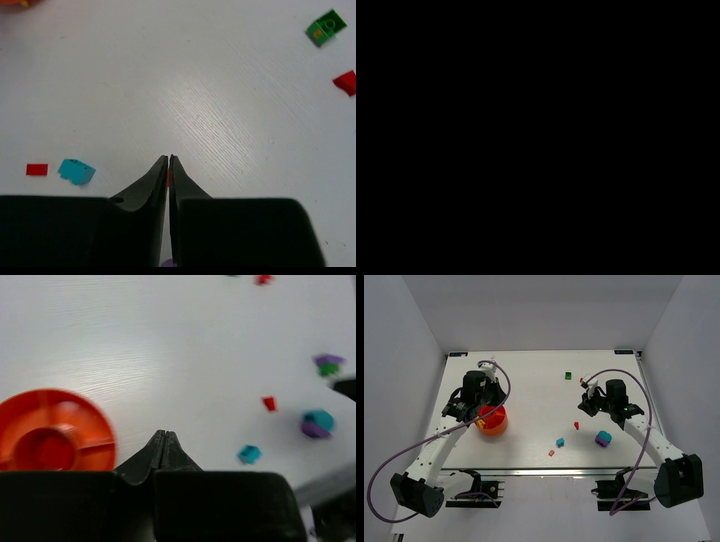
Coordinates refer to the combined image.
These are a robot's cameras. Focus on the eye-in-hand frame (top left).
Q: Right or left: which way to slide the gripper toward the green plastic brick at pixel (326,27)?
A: Right.
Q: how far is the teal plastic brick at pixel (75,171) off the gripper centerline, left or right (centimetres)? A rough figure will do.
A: Left: 12cm.
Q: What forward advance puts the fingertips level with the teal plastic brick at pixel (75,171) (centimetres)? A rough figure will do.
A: 5cm.
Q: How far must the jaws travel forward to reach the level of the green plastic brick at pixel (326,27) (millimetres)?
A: 219mm.
